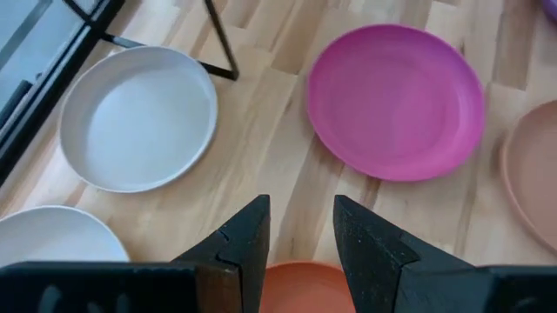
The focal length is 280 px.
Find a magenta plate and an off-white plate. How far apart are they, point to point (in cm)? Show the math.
Magenta plate: pixel (395, 90), depth ≈ 34.2 cm
Off-white plate: pixel (137, 120), depth ≈ 34.5 cm
Difference in the image plane ≈ 31.7 cm
Depth difference = 34.5 - 34.2 = 0.3 cm
Distance = √(difference in the image plane² + depth difference²) = √(31.7² + 0.3²) = 31.7 cm
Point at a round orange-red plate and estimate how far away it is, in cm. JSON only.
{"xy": [305, 286], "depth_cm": 27.6}
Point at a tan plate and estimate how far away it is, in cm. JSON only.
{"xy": [528, 150], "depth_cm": 31.5}
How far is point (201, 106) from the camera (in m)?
0.347
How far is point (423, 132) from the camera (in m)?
0.325
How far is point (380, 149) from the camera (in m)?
0.321
